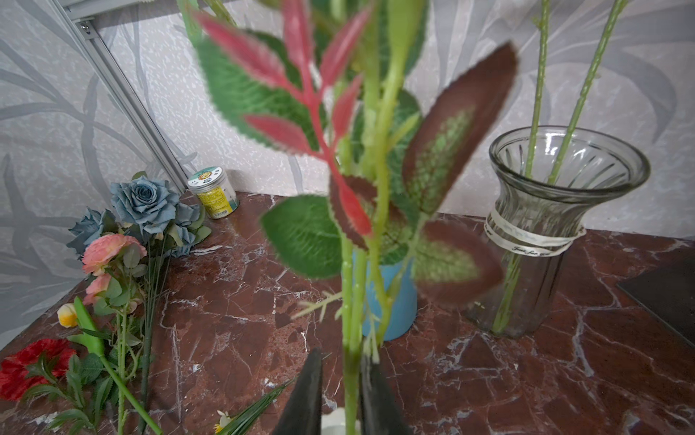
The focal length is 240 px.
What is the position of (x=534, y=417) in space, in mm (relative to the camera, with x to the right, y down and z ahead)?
(202, 191, 251)

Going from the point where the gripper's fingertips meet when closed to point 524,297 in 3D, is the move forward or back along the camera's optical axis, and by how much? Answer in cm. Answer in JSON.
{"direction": "forward", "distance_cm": 15.8}

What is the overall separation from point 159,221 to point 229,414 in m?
0.318

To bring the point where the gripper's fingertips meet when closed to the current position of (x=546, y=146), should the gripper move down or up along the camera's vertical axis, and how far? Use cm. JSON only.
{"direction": "up", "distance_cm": 11.4}

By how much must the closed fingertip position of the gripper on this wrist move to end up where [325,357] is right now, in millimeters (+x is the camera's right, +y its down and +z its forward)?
(-19, 120, 228)

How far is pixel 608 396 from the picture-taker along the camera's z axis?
0.254 m

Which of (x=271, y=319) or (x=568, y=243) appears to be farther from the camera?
(x=271, y=319)

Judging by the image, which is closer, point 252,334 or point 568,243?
point 568,243

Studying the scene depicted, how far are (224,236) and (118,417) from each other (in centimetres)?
29.8

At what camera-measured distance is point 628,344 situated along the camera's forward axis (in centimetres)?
28.2

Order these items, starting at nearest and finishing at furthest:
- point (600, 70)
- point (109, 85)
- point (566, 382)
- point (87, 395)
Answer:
1. point (566, 382)
2. point (600, 70)
3. point (87, 395)
4. point (109, 85)

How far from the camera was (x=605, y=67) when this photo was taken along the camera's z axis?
11.97 inches

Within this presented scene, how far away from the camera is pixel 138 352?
1.189 feet

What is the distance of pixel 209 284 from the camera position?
1.459 ft

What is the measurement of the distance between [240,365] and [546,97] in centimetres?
54.8

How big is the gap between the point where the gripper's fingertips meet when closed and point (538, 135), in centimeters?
25.8

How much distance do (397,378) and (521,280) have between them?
0.174 metres

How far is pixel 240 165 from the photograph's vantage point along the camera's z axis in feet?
2.050

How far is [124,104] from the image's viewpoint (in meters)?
0.572

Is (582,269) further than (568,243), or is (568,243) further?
(582,269)

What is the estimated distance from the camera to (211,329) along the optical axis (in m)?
0.379

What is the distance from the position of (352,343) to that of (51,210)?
72.8 centimetres

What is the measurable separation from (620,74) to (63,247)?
996 millimetres

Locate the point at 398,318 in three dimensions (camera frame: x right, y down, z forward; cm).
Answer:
(7.0, 11.0, 29.2)

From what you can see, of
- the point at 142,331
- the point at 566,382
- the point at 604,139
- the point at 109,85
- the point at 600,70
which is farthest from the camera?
the point at 109,85

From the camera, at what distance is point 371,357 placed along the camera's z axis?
0.283 feet

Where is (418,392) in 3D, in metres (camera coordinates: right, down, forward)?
(0.092, 0.186, 0.282)
